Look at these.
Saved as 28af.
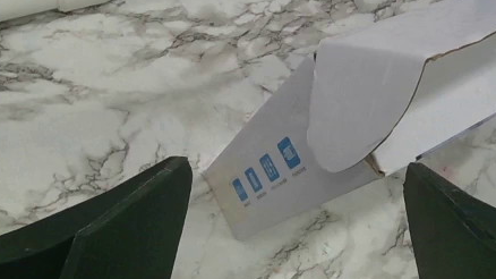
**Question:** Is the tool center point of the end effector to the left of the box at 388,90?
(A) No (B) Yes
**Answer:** (B)

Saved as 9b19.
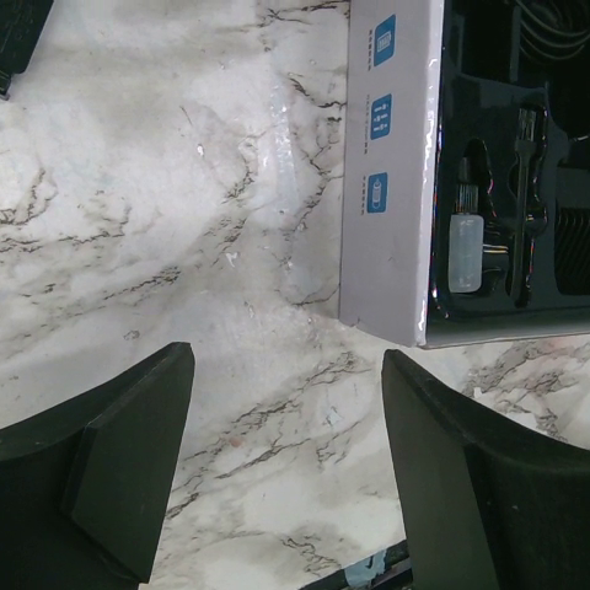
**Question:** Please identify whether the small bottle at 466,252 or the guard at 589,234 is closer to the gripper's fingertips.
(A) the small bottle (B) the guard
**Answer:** (A)

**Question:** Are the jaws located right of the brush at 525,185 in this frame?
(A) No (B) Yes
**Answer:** (A)

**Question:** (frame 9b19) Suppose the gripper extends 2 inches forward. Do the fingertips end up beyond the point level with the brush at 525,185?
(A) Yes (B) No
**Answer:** (B)

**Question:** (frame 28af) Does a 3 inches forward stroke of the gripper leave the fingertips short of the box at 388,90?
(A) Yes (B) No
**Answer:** (B)

